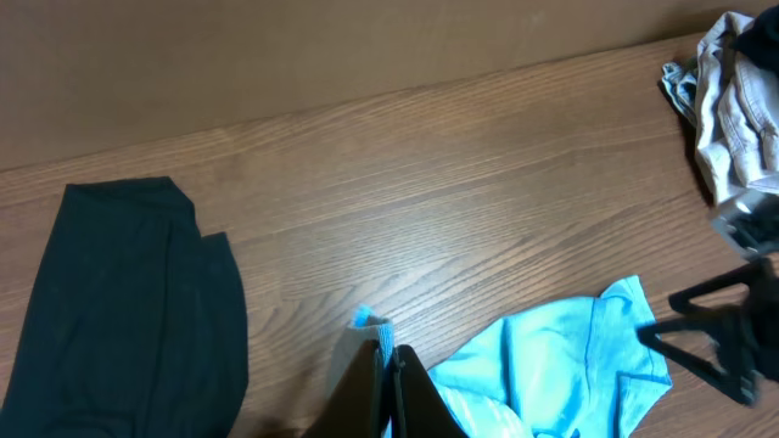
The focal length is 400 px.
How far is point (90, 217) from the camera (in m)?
0.463
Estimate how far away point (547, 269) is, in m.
0.506
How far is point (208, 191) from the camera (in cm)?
49.9
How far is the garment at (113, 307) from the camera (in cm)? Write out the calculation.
Physical span ≈ 23.1 cm
Edge pixels: (28, 307), (245, 307)
Span in pixels = 245 - 28 = 217 px
Distance from the camera = focal length * physical span / span in pixels = 400 * 23.1 / 217 = 42.6 cm
